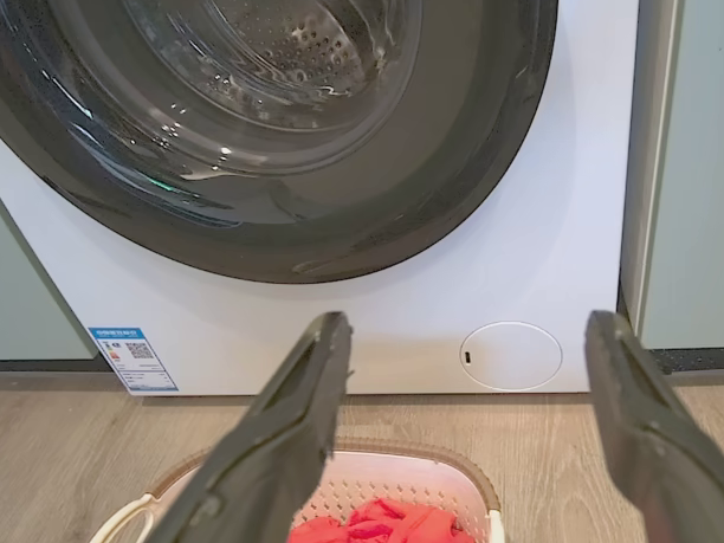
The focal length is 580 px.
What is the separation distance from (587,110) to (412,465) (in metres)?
0.323

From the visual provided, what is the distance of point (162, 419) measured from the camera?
802 mm

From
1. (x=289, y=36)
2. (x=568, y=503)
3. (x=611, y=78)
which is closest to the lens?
(x=611, y=78)

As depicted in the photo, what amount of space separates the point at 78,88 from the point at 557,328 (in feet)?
1.620

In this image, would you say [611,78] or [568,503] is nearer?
[611,78]

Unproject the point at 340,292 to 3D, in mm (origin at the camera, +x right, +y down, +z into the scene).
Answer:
(-21, 21, 609)

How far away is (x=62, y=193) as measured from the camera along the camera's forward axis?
1.861ft

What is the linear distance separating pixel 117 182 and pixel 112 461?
379mm

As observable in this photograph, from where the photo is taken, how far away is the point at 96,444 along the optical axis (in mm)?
793

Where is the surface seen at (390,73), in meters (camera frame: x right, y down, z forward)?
(0.022, -0.156, 0.454)

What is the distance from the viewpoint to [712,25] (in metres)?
0.387

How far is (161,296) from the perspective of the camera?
669 mm

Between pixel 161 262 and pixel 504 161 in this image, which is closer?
pixel 504 161

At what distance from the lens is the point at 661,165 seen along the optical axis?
1.517ft

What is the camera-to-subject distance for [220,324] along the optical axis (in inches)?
26.84

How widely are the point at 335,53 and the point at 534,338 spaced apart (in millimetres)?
345

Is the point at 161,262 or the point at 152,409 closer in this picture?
the point at 161,262

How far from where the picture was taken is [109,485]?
73.6 cm

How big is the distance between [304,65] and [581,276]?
1.036 feet

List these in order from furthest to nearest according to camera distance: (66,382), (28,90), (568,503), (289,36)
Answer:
(66,382)
(568,503)
(28,90)
(289,36)

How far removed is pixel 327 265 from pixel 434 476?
8.06 inches

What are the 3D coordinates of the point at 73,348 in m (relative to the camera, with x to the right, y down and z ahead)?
(-0.350, 0.093, 0.785)

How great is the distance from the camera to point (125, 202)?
0.564m
